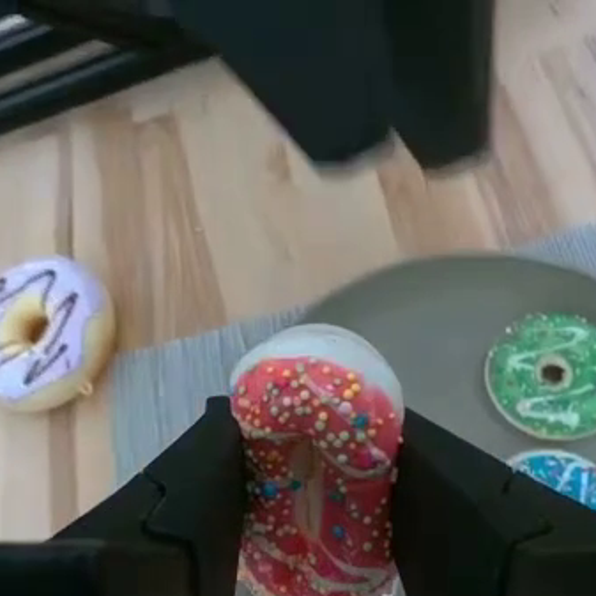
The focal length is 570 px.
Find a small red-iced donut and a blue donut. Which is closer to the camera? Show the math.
Small red-iced donut: at (315, 388), depth ≈ 8.6 cm
Blue donut: at (559, 469), depth ≈ 20.5 cm
Compare the depths: 8.6 < 20.5
Answer: small red-iced donut
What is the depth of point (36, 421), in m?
0.302
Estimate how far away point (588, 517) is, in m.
0.062
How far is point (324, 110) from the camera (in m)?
0.075
